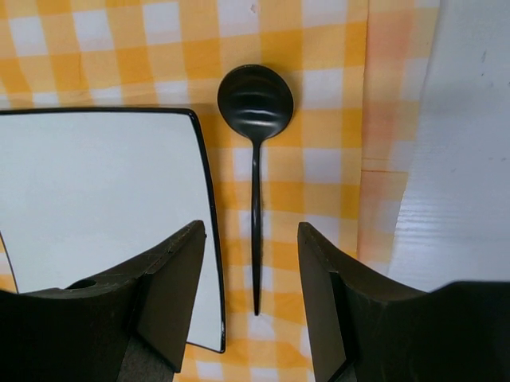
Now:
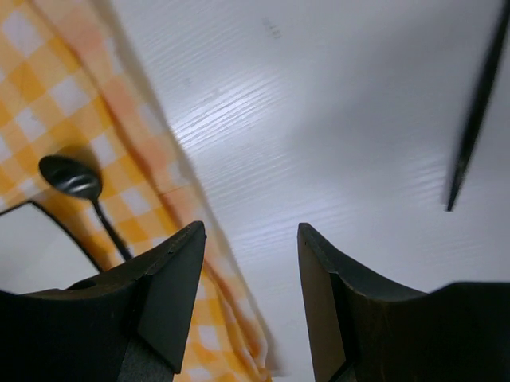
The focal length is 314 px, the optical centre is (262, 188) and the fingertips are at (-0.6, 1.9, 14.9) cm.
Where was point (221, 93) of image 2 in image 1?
out of view
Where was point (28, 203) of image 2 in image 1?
[183, 112]
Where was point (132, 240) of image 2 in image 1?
[276, 207]
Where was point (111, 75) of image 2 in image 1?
[410, 7]
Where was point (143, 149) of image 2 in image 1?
[374, 109]
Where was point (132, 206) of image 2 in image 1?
[312, 169]
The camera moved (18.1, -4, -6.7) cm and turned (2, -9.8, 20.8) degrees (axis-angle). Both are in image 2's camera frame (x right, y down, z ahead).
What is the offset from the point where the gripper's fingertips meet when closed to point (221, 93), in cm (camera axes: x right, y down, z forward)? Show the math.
In image 1: out of view, so can't triangulate
Depth ≈ 22.5 cm
Right of the camera = (x - centre x) * depth / focal length = (221 - 262) * 22.5 / 314 = -2.9 cm
Down from the camera = (y - centre y) * depth / focal length = (93 - 188) * 22.5 / 314 = -6.8 cm
From the fingertips = (right, down, depth) - fingertips = (-2.9, -6.8, 22.5) - (-0.6, 1.9, 14.9) = (-2.3, -8.7, 7.6) cm
Would closing now pinch that exact spot? no
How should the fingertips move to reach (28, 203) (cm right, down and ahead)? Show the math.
In image 1: (183, 112)
Lens distortion: small
With the camera's turn undone = (183, 112) rotated by (-2, 9.8, -20.8) degrees = (219, 148)
Shift in x = 219 - 28 = 191 px
Pixels from centre = 219 - 262 = -43 px
Depth = (focal length * move right - pixels from centre * move ahead) / shift = (314 * 18.1 - (-43) * (-6.7)) / 191 = (5683.4 - 288.1) / 191 = 5395.3 / 191 = 28.2 cm
Right of the camera ≈ -21.3 cm
Down from the camera ≈ 1.3 cm
From the fingertips = (right, down, depth) - fingertips = (-21.3, 1.3, 28.2) - (-0.6, 1.9, 14.9) = (-20.7, -0.6, 13.3) cm
Would closing now pinch that exact spot? no
